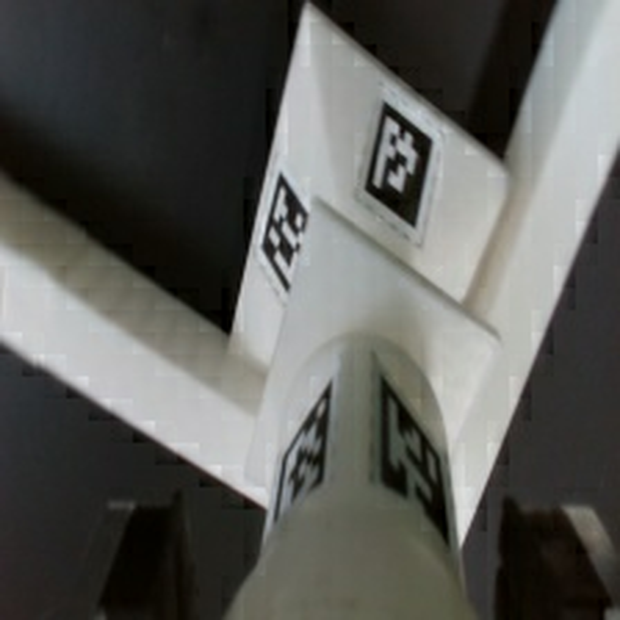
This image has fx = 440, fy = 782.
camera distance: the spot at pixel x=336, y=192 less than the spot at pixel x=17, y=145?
yes

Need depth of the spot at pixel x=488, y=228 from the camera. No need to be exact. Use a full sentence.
The depth of the spot at pixel x=488, y=228 is 16 centimetres.

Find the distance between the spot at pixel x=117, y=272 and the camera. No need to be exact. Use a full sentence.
From the look of it, the spot at pixel x=117, y=272 is 18 centimetres from the camera.

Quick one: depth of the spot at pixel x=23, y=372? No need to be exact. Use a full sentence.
The distance from the camera to the spot at pixel x=23, y=372 is 20 centimetres.

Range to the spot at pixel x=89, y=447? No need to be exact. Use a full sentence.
The range from the camera to the spot at pixel x=89, y=447 is 21 centimetres.

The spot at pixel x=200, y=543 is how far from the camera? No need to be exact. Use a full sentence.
Looking through the camera, the spot at pixel x=200, y=543 is about 22 centimetres away.

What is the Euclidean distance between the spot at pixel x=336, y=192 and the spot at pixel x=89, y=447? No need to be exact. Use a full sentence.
A string stretched from the spot at pixel x=336, y=192 to the spot at pixel x=89, y=447 would measure 14 centimetres.

